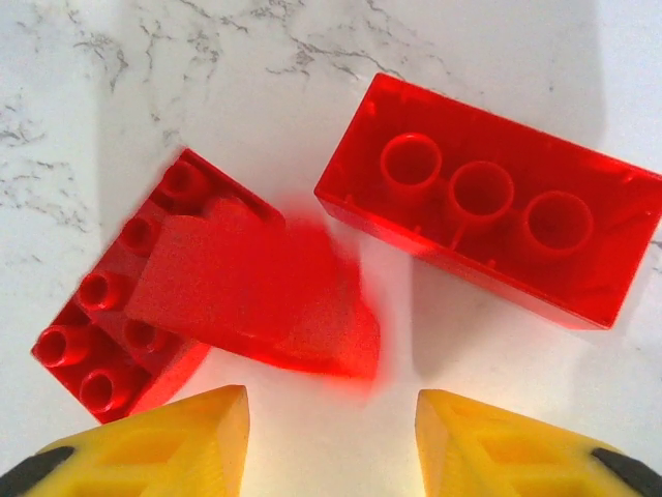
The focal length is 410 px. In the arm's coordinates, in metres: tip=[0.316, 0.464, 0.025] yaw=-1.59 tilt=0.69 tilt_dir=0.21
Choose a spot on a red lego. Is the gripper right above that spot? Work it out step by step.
Red lego: at (541, 220)
Spot straight below the gripper: (339, 404)
Error right in the picture ≈ 0.044 m
Error up in the picture ≈ 0.039 m
Picture right, in the arm's axes = (cos(yaw), sin(yaw)) = (cos(-1.59), sin(-1.59)) = (-0.019, -1.000)
Picture up, in the arm's axes = (-sin(yaw), cos(yaw)) = (1.000, -0.019)
Move = error right · picture right + error up · picture up = 0.044 · (-0.019, -1.000) + 0.039 · (1.000, -0.019) = (0.038, -0.045) m
New position = tip + move = (0.316, 0.464) + (0.038, -0.045) = (0.354, 0.419) m
Distance to move = √(0.038² + (-0.045)²) = 0.059 m
Lined up (within 0.02 m)? 0.059 ≥ 0.02, so no
